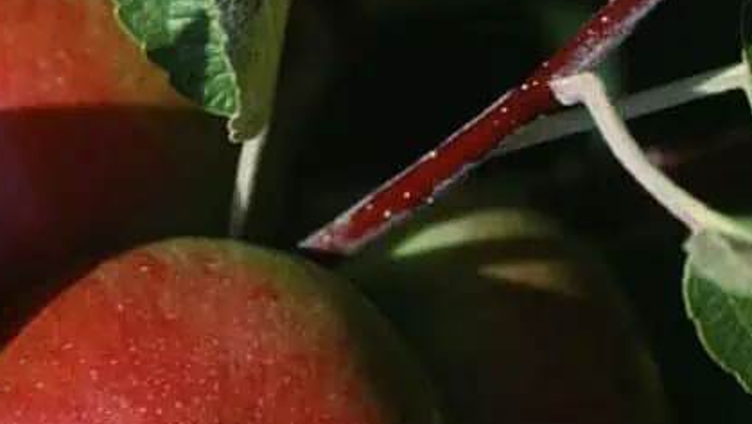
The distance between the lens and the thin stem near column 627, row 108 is 41.1 cm.
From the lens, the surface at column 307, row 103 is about 49.4 cm away.
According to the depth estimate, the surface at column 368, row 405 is 39.2 cm from the camera.
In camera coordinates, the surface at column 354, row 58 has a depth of 49.9 cm.
